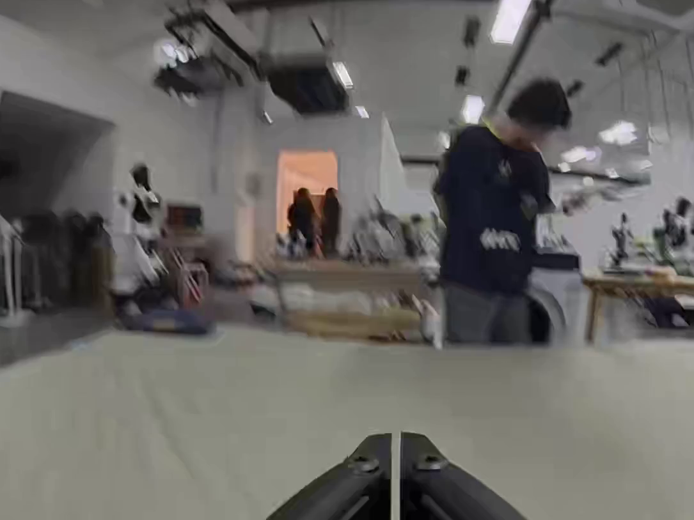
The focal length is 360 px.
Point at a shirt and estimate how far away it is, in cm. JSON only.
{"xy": [493, 184], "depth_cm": 130.9}
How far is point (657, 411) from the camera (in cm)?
60.8
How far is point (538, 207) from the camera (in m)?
1.34
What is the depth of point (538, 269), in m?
1.49
